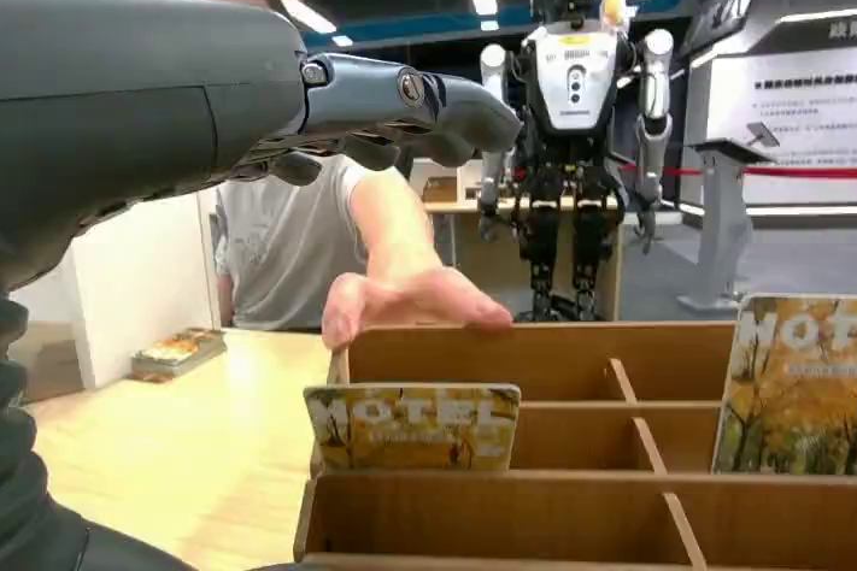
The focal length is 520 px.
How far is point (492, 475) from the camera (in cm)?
15.2
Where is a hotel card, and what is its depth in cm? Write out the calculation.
Position in the image: (411, 424)
Endpoints: (312, 427), (515, 427)
Apparent size = 515 - 312 = 203 px
Physical size ≈ 5.6 cm
Distance from the camera = focal length * physical size / apparent size = 520 * 5.6 / 203 = 14.3 cm
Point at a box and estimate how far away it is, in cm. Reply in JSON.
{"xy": [540, 513], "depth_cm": 15.3}
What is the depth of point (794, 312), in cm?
15.7
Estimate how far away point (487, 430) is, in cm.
14.4
